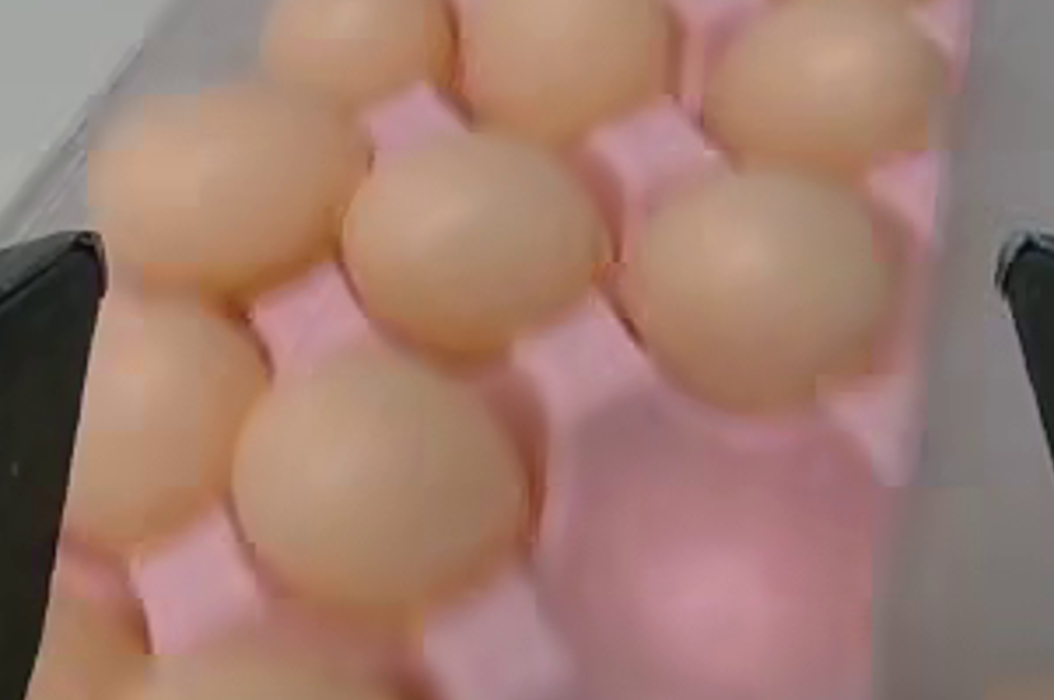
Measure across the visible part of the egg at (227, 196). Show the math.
Physical span ≈ 3.6 cm
Opposite edges: (227, 85), (227, 299)
Apparent span = 299 - 85 = 214 px
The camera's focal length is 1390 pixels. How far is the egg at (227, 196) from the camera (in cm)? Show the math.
Depth = focal length × physical span / apparent span = 1390 × 3.6 / 214 = 23.4 cm
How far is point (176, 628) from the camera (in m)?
0.180
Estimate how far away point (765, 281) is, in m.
0.190
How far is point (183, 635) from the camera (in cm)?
17.8
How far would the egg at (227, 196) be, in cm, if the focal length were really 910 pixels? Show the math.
Depth = focal length × physical span / apparent span = 910 × 3.6 / 214 = 15.3 cm
